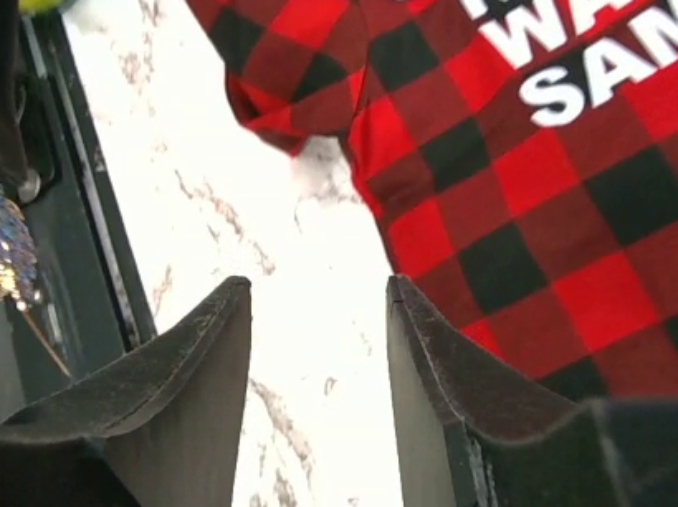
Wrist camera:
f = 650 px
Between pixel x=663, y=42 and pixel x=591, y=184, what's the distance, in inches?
3.2in

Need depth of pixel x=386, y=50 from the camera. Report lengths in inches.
15.5in

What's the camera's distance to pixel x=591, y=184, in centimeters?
31.8cm

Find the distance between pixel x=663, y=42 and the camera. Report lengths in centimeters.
31.5cm

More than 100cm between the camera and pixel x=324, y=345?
no

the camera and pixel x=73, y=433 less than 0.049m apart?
no

